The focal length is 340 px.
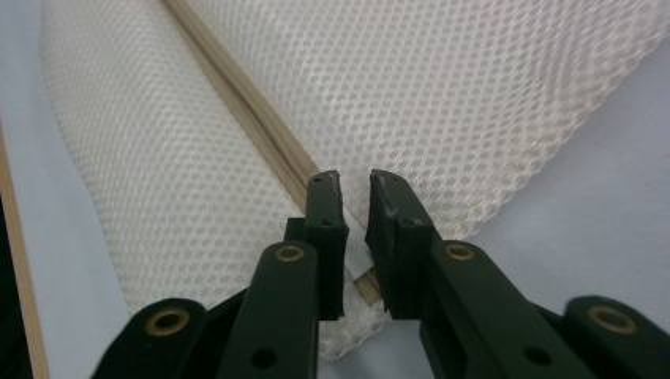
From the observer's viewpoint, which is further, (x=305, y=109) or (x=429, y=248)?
(x=305, y=109)

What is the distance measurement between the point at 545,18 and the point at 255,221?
111mm

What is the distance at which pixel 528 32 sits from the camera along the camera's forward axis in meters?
0.11

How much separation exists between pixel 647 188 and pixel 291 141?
11.4cm

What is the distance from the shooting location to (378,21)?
13.6 centimetres

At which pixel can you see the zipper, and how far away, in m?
(236, 95), 0.145 m

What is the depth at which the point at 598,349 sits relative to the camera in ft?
0.17

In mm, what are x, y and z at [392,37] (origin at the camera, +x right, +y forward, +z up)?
(22, 130, 58)

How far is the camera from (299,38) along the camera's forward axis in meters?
0.14

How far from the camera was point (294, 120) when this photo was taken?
0.13m

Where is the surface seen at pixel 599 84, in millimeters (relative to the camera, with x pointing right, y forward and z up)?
(73, 93, 29)

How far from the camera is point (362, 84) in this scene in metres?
0.12

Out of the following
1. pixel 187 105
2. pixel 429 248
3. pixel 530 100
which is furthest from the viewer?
pixel 187 105

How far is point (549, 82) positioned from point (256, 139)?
97 mm

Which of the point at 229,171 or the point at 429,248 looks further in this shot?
the point at 229,171

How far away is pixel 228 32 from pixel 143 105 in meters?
0.05

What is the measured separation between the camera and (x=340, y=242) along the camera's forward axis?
0.07 metres

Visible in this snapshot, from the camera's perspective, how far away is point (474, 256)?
0.228ft
